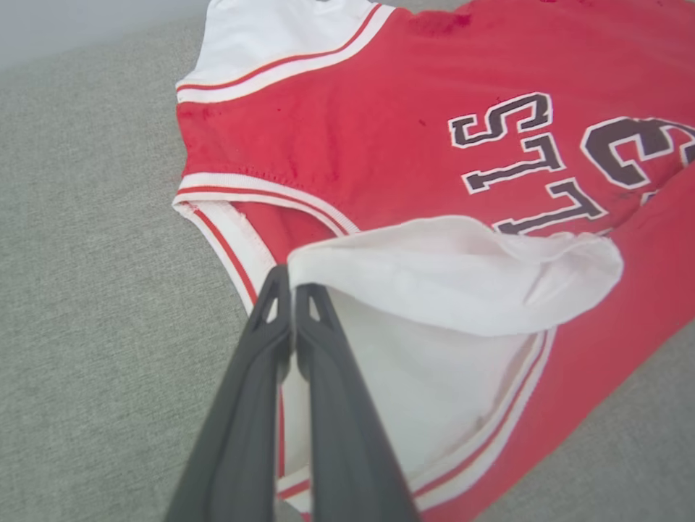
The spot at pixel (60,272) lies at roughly 16.7 cm from the camera.
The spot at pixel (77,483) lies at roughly 13.6 cm from the camera.
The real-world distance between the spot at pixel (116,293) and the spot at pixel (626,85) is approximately 34.3 cm.
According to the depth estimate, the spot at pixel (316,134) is 20.9 cm from the camera.
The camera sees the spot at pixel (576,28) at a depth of 27.1 cm.
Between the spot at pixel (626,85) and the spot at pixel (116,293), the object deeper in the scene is the spot at pixel (626,85).
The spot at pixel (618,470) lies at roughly 16.6 cm from the camera.
